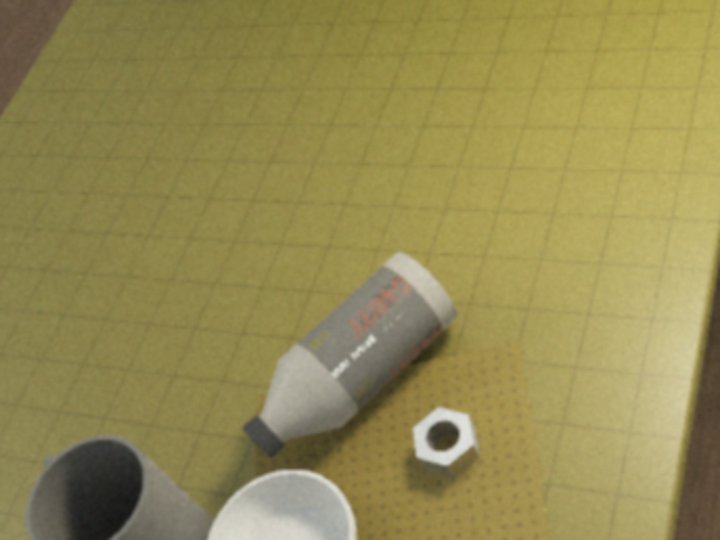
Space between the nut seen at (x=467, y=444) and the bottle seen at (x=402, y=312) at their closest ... 4.1 centimetres
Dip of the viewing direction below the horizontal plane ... 48 degrees
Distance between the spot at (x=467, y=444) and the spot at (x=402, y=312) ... 10.2 centimetres
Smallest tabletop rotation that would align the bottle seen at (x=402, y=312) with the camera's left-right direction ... 40 degrees
